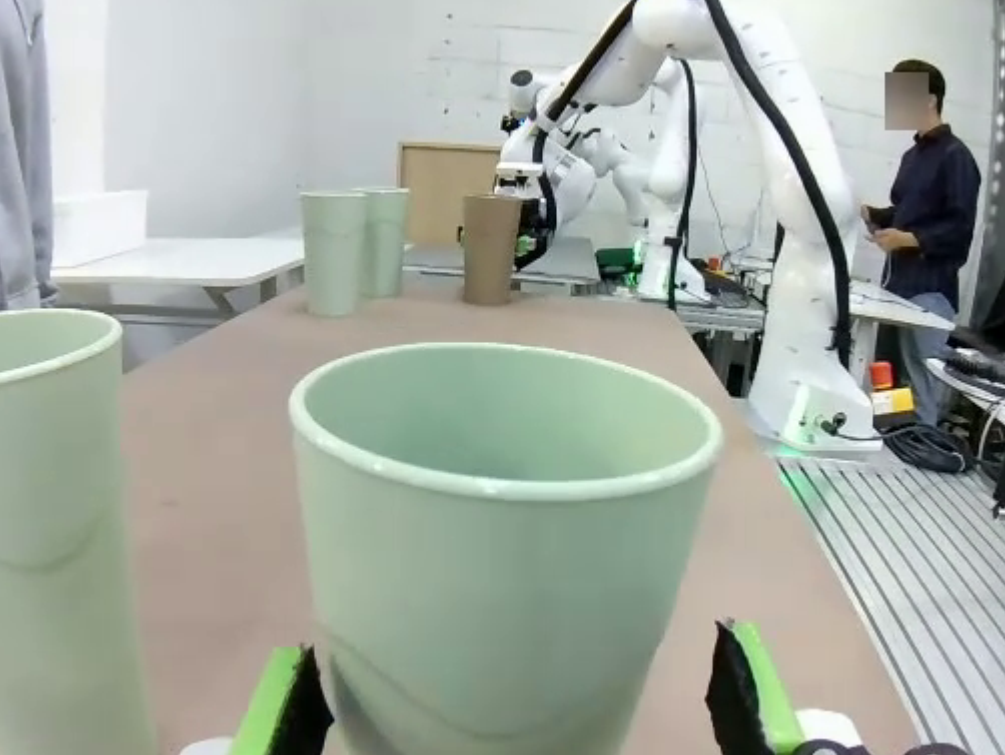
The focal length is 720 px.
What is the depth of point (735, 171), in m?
3.211
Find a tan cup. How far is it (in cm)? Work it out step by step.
Location: (491, 217)
Endpoints: (463, 248), (513, 252)
Apparent span = sqrt((513 - 463)**2 + (252 - 248)**2) = 50 px
True span ~ 7.3 cm
Distance = focal length * true span / apparent span = 720 * 7.3 / 50 = 105.1 cm
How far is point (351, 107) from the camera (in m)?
3.488
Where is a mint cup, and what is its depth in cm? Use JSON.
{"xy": [501, 493], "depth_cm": 10.8}
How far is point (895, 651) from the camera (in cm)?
52.9
